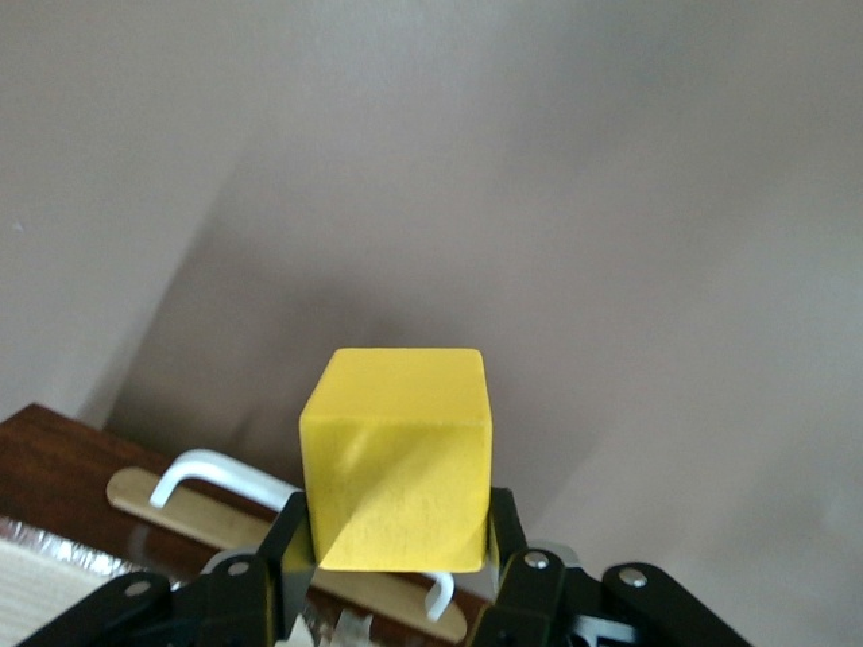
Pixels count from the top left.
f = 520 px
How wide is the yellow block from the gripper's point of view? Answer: approximately 4.8 cm
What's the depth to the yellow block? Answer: approximately 13.0 cm
